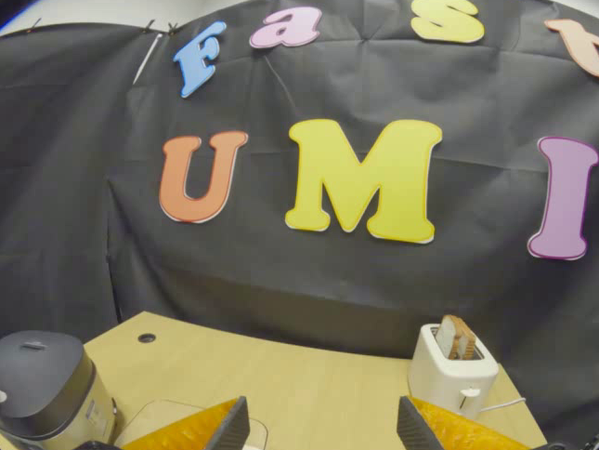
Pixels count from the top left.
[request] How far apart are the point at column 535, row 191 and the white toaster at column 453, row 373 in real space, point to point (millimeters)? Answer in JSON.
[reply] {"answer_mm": 443}
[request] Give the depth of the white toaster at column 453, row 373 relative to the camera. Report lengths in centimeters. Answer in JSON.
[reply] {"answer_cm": 36.6}
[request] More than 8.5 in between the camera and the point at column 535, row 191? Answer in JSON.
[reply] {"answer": true}
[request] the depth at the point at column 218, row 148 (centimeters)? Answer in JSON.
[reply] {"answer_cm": 86.1}
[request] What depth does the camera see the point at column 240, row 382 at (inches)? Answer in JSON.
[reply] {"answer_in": 22.1}
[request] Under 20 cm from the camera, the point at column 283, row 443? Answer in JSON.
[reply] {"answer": false}
